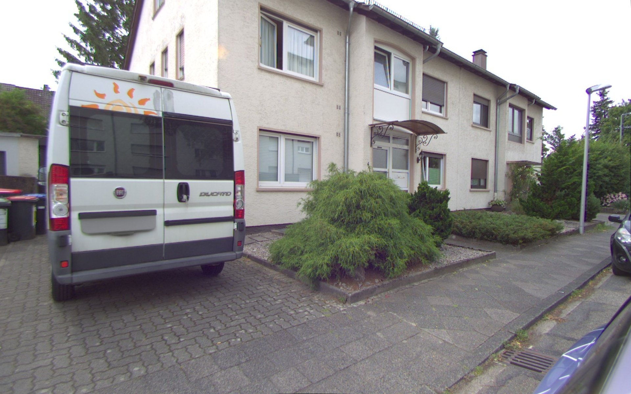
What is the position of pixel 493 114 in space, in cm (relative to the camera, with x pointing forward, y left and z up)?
(1544, -860, 359)

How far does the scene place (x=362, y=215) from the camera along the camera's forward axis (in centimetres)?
463

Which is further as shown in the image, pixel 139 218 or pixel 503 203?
pixel 503 203

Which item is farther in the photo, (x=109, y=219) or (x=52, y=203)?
(x=109, y=219)

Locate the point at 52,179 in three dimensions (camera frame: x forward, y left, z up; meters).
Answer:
(3.08, 2.44, 0.13)

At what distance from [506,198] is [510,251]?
8910mm

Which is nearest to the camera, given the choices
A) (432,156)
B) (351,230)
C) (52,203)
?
(52,203)

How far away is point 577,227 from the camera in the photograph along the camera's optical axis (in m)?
10.2

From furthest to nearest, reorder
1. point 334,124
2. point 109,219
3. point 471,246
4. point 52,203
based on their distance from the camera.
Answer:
point 334,124 → point 471,246 → point 109,219 → point 52,203

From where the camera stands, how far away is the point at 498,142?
15865mm

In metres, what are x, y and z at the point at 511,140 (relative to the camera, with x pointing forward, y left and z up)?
(15.79, -9.70, 2.48)

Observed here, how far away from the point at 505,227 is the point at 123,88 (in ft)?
25.9

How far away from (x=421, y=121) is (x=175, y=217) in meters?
7.74

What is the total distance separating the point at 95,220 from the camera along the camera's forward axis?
3259 mm

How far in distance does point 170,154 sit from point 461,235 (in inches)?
292

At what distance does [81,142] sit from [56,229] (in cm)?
82

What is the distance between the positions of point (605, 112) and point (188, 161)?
164 ft

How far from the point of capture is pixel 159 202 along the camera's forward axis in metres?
3.64

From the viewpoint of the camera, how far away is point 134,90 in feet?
11.6

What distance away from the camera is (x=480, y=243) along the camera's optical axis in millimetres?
7784

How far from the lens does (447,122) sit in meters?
12.9

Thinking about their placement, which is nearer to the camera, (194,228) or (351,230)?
(194,228)

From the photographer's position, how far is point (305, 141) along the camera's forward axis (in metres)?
10.7
